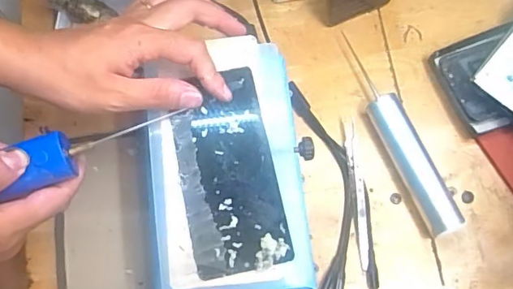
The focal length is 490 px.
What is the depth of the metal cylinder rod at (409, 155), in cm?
48.2
